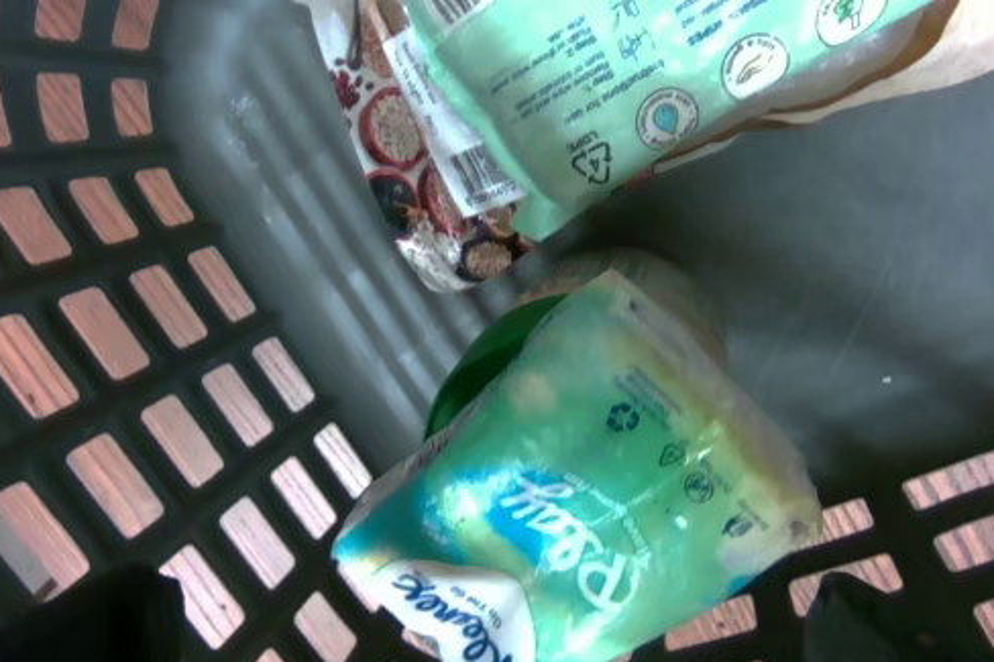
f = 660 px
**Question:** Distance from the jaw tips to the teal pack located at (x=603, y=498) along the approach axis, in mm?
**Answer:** 15

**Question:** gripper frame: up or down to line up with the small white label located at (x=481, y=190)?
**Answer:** up

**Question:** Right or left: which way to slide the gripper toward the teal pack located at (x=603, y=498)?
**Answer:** right

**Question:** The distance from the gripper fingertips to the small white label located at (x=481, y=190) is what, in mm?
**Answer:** 116

